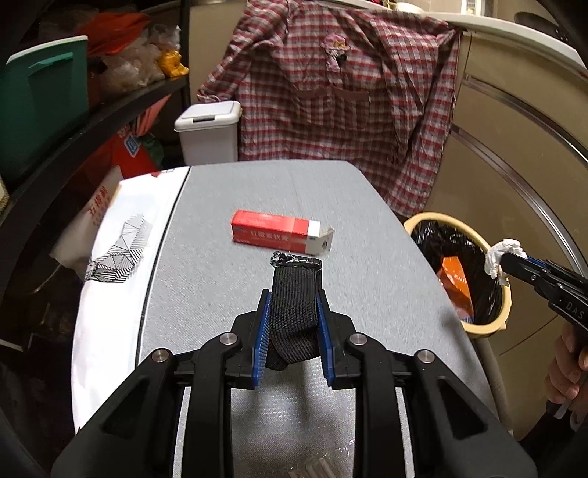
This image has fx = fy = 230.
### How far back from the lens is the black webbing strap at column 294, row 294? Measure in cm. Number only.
12.2

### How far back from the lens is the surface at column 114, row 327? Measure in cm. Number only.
17.6

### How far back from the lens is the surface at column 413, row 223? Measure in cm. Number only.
38.0

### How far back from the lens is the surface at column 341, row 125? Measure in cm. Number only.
78.4

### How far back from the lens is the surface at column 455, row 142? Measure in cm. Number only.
49.6

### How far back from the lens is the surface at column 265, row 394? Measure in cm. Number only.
16.4

